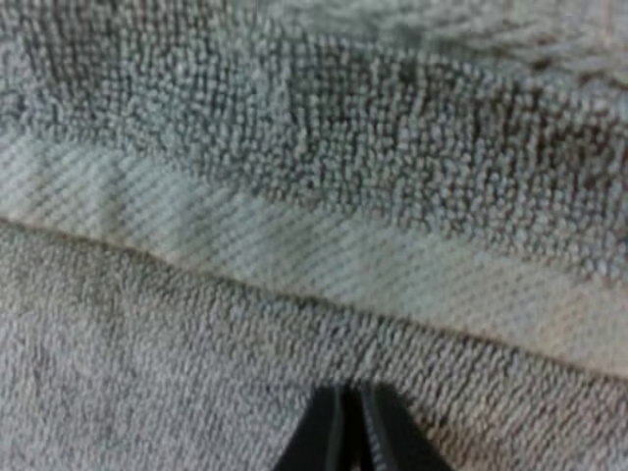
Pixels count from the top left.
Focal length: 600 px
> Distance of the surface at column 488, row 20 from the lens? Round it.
10 cm.
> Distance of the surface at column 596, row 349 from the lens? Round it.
12 cm.
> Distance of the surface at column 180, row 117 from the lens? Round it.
11 cm.
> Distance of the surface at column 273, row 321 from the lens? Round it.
13 cm.
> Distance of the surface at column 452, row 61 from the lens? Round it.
10 cm.
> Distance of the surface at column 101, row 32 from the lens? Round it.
11 cm.
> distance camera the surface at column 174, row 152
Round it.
12 cm.
